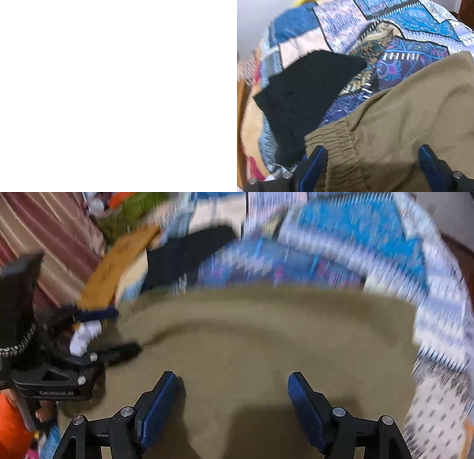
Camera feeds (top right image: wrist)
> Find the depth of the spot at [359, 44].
Approximately 33.5 cm.
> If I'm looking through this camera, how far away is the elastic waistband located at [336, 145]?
Approximately 11.8 cm.
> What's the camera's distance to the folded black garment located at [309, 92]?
Approximately 29.8 cm.
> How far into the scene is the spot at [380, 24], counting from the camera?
Approximately 30.9 cm.
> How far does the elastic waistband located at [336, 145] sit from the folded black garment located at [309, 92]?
Approximately 20.7 cm.
